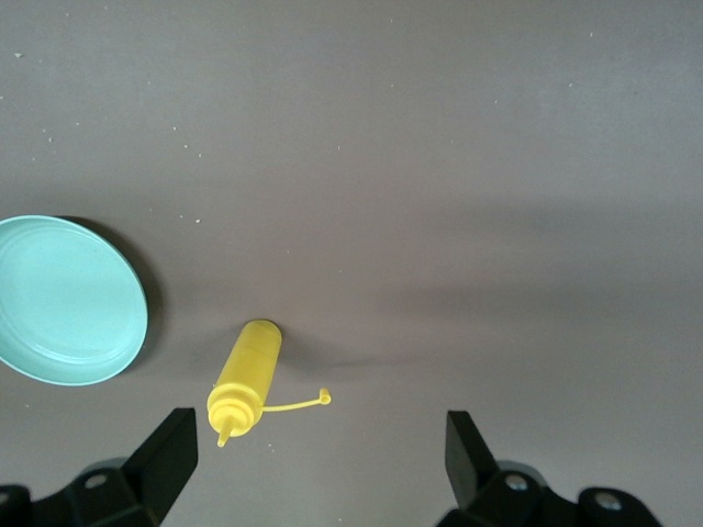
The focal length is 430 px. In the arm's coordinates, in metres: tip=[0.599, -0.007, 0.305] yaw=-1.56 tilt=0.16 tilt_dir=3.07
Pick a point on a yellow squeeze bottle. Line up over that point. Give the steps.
Yellow squeeze bottle: at (237, 395)
Where the gripper would land: (345, 243)
Offset right in the image ~ -0.088 m
Offset up in the image ~ -0.099 m
Image right, in the arm's axes = (cos(yaw), sin(yaw)) = (cos(-1.56), sin(-1.56)) = (0.011, -1.000)
Image up, in the arm's axes = (-sin(yaw), cos(yaw)) = (1.000, 0.011)
Move = offset right * image right + offset up * image up = -0.088 * (0.011, -1.000) + (-0.099) * (1.000, 0.011) = (-0.100, 0.087) m
Goal = tip + move = (0.599, -0.007) + (-0.100, 0.087) = (0.499, 0.080) m
Length of the move = sqrt((-0.100)**2 + 0.087**2) = 0.133 m
Lined up already (within 0.02 m)? 0.133 >= 0.02, so no
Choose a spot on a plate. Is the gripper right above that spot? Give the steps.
Plate: at (74, 317)
Where the gripper would land: (345, 243)
Offset right in the image ~ -0.313 m
Offset up in the image ~ -0.086 m
Image right, in the arm's axes = (cos(yaw), sin(yaw)) = (cos(-1.56), sin(-1.56)) = (0.011, -1.000)
Image up, in the arm's axes = (-sin(yaw), cos(yaw)) = (1.000, 0.011)
Move = offset right * image right + offset up * image up = -0.313 * (0.011, -1.000) + (-0.086) * (1.000, 0.011) = (-0.089, 0.312) m
Goal = tip + move = (0.599, -0.007) + (-0.089, 0.312) = (0.510, 0.305) m
Length of the move = sqrt((-0.089)**2 + 0.312**2) = 0.324 m
Lined up (within 0.02 m)? 0.324 >= 0.02, so no
